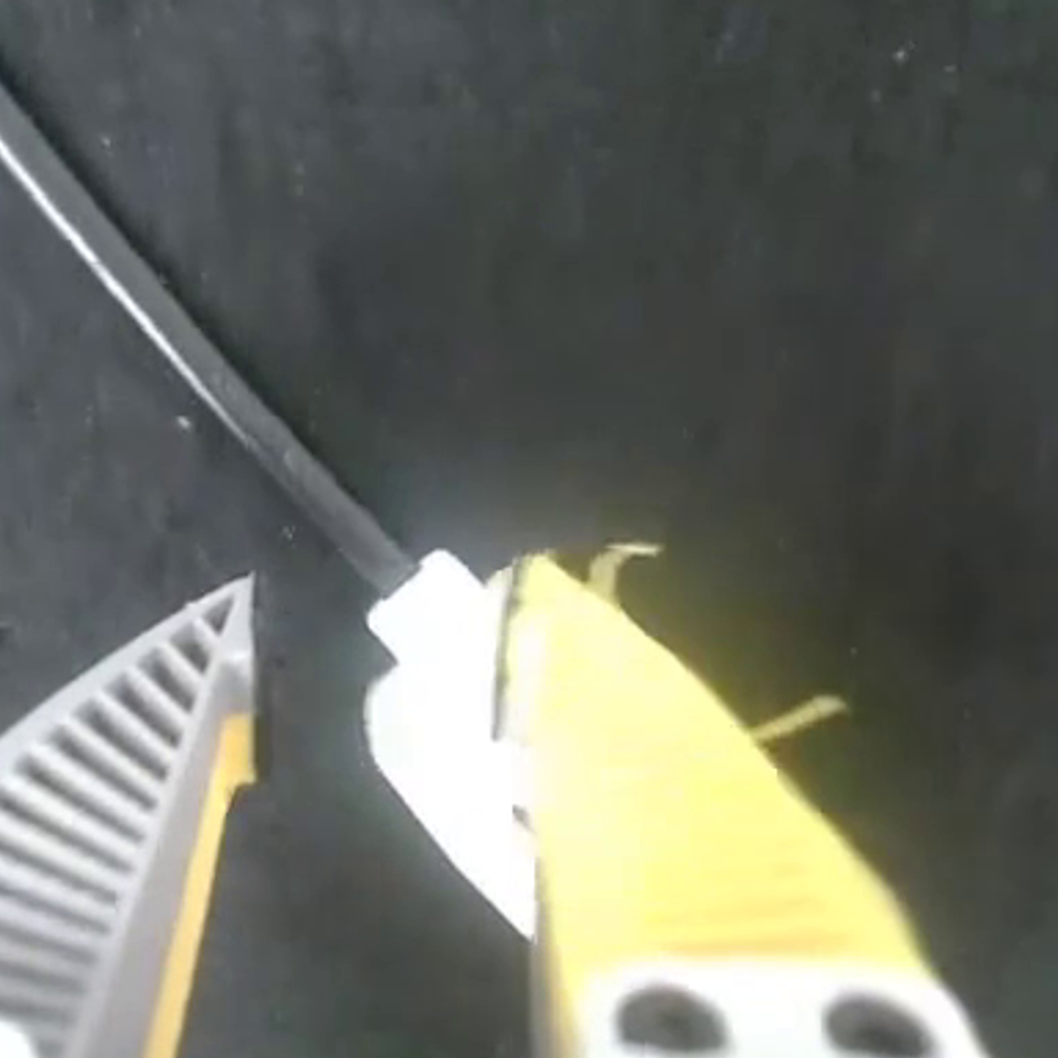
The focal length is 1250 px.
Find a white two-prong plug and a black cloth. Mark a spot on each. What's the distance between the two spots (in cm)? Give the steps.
White two-prong plug: pixel (442, 737), depth ~ 13.5 cm
Black cloth: pixel (866, 133), depth ~ 12.8 cm
Difference in the image plane ~ 7.7 cm
Depth difference = 13.5 - 12.8 = 0.7 cm
Straight-line distance = sqrt(difference in the image plane**2 + depth difference**2) = sqrt(7.7**2 + 0.7**2) = 7.7 cm
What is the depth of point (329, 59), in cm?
12.0
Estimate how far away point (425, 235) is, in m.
0.126
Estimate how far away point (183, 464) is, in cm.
12.9
